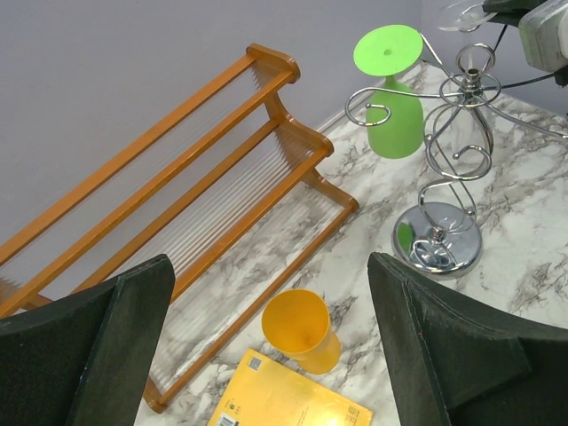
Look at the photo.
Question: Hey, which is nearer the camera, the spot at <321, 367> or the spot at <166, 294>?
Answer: spot at <166, 294>

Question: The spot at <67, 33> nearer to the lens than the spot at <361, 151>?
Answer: Yes.

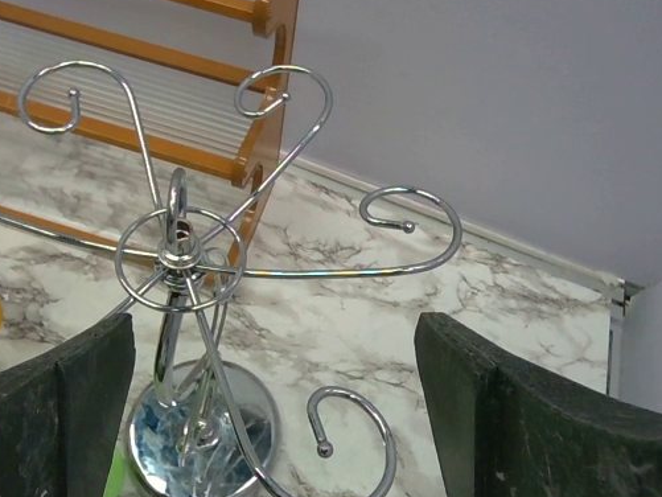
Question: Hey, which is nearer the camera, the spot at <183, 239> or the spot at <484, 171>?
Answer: spot at <183, 239>

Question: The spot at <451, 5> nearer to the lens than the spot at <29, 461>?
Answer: No.

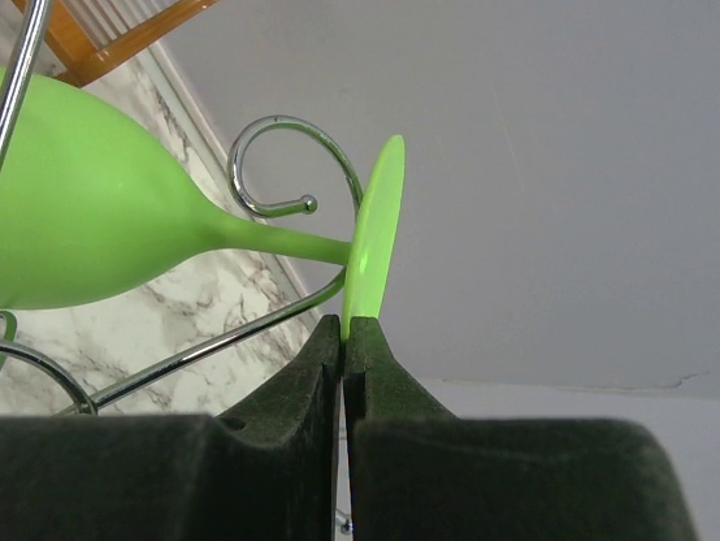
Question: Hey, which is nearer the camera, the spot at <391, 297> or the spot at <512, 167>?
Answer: spot at <512, 167>

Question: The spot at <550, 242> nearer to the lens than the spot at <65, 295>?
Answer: No.

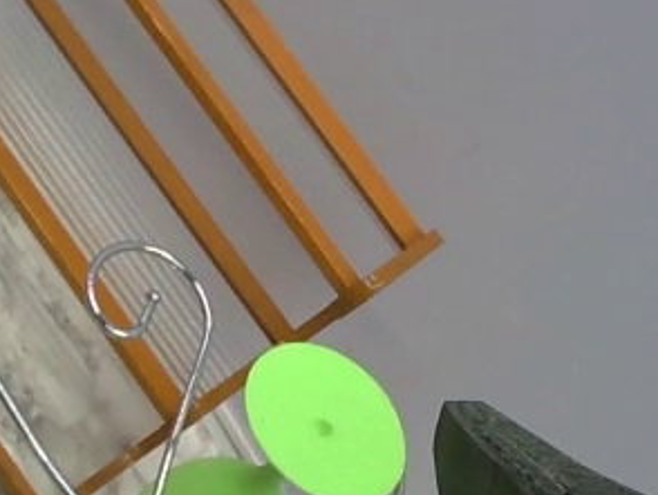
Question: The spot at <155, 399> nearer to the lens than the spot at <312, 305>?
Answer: Yes.

